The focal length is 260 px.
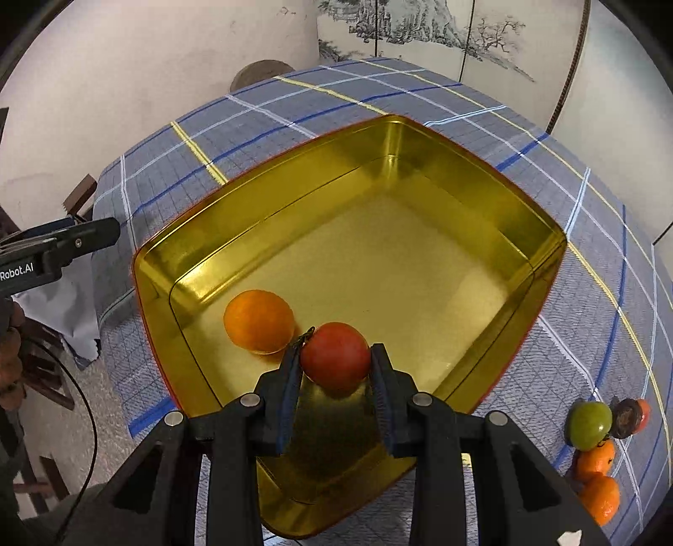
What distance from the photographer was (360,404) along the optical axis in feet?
0.424

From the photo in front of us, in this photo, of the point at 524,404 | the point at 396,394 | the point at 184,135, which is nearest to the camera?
the point at 396,394

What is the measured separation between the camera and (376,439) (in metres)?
0.120

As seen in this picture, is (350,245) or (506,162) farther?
(506,162)

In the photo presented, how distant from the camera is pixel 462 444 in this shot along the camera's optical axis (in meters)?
0.062

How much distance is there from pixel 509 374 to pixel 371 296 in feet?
0.348

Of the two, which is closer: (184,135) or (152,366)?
(152,366)

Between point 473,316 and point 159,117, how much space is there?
166.0 centimetres

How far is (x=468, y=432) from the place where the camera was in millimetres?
63

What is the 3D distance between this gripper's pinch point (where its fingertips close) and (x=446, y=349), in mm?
67

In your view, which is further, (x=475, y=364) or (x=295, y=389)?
(x=475, y=364)

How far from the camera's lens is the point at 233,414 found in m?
0.067

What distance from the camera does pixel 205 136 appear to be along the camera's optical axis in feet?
0.899

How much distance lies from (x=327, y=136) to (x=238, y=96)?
326 millimetres

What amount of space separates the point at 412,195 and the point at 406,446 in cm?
18.8

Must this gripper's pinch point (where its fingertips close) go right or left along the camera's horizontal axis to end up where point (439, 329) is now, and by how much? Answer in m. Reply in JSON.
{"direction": "right", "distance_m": 0.064}

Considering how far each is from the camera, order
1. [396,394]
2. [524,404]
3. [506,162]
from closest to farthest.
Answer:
[396,394], [524,404], [506,162]

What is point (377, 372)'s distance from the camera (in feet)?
0.319

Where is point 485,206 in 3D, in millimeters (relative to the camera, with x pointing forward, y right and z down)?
(176, 121, -63)

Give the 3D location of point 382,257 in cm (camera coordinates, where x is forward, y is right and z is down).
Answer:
(17.2, 3.3, -1.9)

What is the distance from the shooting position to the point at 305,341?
11.6cm

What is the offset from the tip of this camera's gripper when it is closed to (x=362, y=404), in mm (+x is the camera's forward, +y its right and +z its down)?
(0, 14, 28)

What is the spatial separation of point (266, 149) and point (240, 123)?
10.0 cm

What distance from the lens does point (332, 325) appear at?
11.5cm

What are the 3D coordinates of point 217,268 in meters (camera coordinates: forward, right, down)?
(0.171, -0.084, -0.012)

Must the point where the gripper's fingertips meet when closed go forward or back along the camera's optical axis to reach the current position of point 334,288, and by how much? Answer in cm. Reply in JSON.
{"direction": "forward", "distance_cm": 3.3}

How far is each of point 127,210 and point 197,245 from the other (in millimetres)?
171
